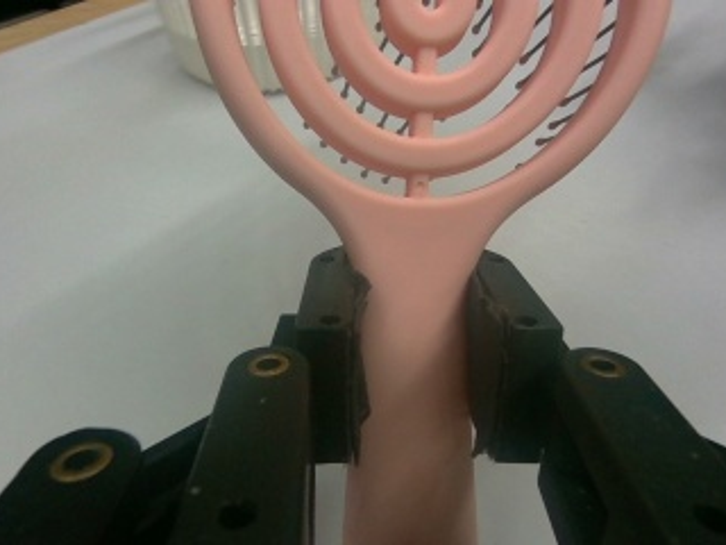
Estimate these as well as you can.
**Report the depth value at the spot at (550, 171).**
0.085 metres.

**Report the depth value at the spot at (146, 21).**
0.364 metres.

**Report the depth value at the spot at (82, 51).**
0.337 metres.

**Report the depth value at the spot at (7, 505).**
0.051 metres.

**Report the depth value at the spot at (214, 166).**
0.252 metres.

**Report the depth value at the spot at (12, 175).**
0.250 metres.

